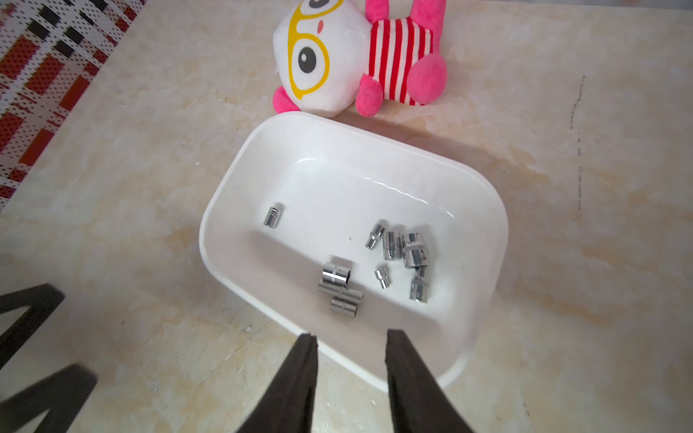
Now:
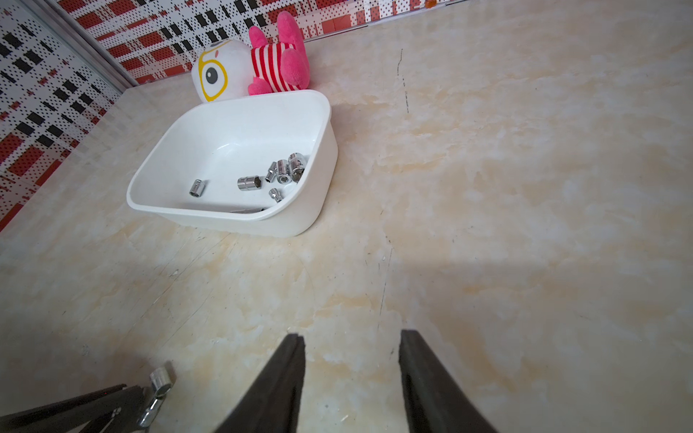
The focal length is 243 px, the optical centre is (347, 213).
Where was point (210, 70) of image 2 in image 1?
[306, 52]
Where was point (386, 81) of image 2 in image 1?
[550, 133]
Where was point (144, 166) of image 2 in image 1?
[218, 197]
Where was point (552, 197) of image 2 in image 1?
out of view
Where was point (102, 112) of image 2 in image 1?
[129, 12]
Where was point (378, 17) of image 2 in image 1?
out of view
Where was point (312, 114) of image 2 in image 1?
[459, 194]
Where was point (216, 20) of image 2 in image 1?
out of view
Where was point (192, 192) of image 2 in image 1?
[266, 223]
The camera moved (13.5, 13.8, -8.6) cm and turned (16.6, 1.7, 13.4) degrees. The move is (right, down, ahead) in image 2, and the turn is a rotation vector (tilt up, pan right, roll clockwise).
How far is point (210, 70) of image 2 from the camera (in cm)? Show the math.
Same point in image 1: (306, 52)
Lens distortion: small, but non-square pixels can throw off triangulation
Depth by eye ≈ 37.0 cm
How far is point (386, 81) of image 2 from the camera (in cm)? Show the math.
Same point in image 1: (550, 133)
Lens distortion: small, but non-square pixels can throw off triangulation
Depth by eye ≈ 36.9 cm
